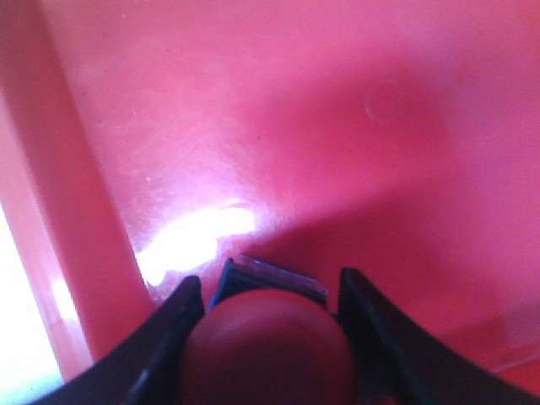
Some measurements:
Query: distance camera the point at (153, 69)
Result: 0.17 m
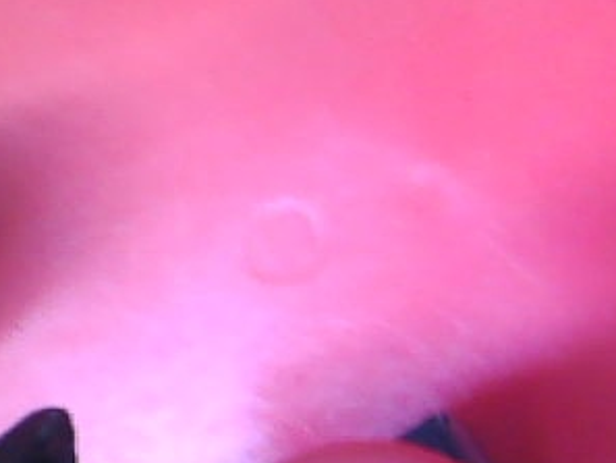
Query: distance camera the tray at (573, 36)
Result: 0.18 m
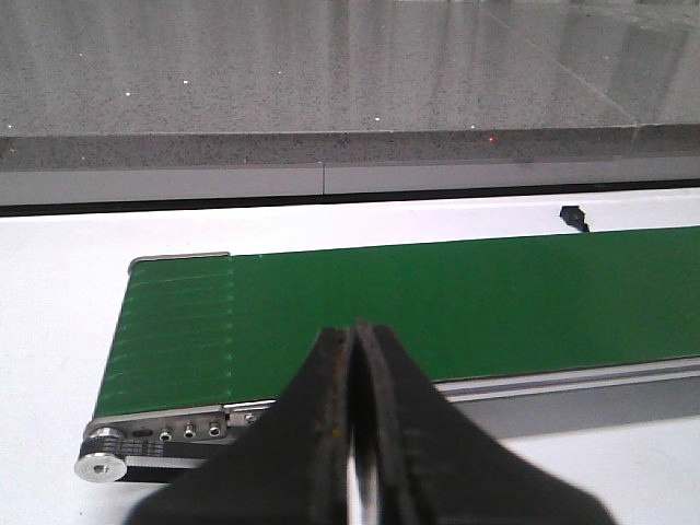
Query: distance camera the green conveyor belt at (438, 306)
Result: 0.41 m
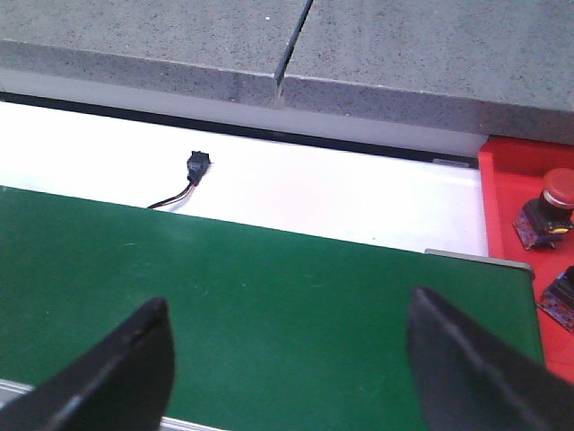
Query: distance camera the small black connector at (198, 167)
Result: 0.47 m
